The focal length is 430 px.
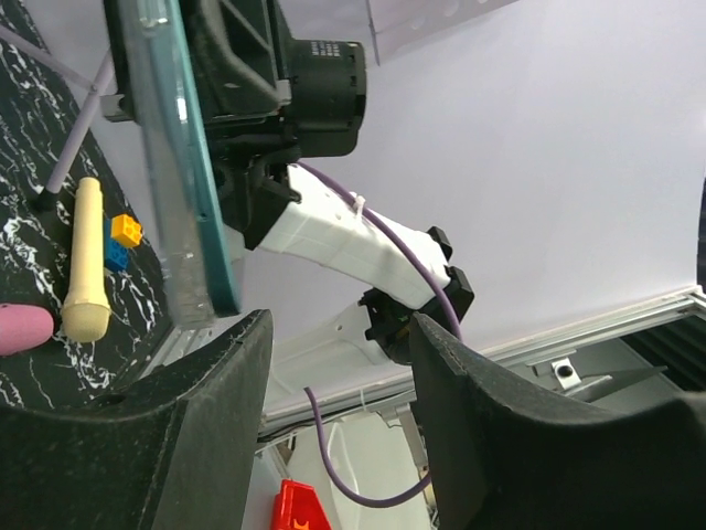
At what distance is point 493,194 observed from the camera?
2.439 feet

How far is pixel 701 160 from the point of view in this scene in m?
0.733

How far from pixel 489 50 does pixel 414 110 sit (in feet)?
0.454

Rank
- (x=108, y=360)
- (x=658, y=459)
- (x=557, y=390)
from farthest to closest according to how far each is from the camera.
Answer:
(x=557, y=390), (x=108, y=360), (x=658, y=459)

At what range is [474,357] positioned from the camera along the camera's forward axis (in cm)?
10.2

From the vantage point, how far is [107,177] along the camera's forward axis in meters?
0.668

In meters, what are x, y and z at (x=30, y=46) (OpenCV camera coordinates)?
(-0.324, -0.228, 0.439)

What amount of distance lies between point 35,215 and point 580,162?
0.800 m

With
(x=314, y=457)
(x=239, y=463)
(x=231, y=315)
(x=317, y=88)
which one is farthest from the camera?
(x=314, y=457)

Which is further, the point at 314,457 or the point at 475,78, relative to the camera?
the point at 314,457

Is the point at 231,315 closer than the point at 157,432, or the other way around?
the point at 157,432

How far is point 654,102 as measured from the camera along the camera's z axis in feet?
2.248

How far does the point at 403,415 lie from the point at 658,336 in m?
3.031

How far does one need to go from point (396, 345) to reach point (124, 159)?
1.776 ft

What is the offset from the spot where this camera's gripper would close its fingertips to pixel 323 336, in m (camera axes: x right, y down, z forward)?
(-0.022, 0.059, 0.347)

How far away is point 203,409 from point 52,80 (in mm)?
718

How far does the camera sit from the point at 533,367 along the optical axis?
86.0 centimetres

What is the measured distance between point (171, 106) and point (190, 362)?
59 mm

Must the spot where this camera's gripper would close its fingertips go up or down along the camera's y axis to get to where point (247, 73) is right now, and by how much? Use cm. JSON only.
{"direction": "up", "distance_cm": 8.4}

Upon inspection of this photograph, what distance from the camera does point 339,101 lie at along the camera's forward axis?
26.7 centimetres

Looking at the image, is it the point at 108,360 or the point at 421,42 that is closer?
the point at 108,360

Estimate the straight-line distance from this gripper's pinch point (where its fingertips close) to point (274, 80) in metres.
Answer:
0.104

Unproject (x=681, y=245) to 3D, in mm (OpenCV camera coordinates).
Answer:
(635, -43, 805)

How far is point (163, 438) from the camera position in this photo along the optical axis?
2.41 inches

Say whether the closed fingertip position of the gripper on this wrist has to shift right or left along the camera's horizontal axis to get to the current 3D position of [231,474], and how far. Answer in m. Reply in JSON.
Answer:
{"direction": "left", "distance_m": 0.024}

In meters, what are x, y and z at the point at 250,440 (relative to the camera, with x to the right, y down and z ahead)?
(-0.026, 0.046, 0.117)

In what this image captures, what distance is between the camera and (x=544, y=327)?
87.2 centimetres
